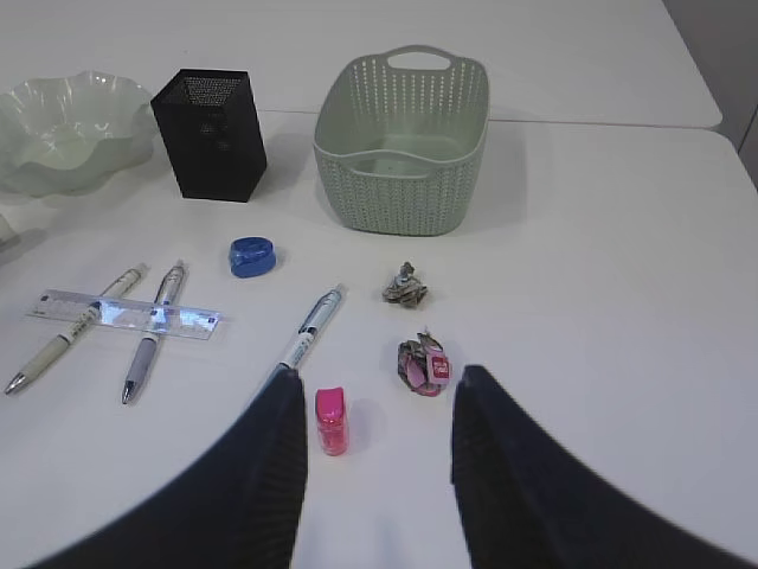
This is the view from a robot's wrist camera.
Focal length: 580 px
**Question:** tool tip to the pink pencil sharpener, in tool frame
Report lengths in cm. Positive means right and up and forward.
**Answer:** (-2.6, -16.5, 20.8)

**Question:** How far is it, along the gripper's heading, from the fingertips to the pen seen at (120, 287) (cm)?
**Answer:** 35.9

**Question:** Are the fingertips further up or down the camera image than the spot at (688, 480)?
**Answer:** up

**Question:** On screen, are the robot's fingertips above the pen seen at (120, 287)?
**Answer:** no

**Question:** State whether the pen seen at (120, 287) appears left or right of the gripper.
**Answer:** left

